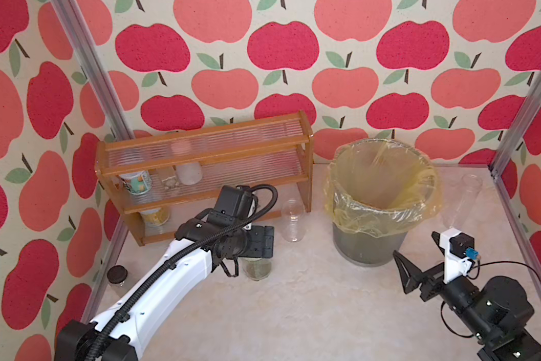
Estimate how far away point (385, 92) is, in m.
1.078
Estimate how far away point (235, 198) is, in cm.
64.8
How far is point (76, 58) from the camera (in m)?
0.937
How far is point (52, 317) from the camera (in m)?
0.836
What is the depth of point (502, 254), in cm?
102.6
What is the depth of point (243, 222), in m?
0.679
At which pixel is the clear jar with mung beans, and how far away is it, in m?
(293, 210), 0.993 m
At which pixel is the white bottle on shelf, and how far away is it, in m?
(189, 173), 0.971 m
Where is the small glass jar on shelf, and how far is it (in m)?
(172, 186), 0.964 m
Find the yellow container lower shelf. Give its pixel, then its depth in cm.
(157, 216), 102.3 cm
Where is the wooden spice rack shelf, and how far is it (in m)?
(143, 178), 0.930 m
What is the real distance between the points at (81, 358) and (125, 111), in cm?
83.4
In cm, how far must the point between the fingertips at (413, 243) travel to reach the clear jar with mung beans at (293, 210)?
35.6
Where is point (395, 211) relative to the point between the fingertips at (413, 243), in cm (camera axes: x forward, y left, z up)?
4.0, 2.4, 6.1
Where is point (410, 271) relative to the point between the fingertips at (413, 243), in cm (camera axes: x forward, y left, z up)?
-7.8, 2.9, -4.1
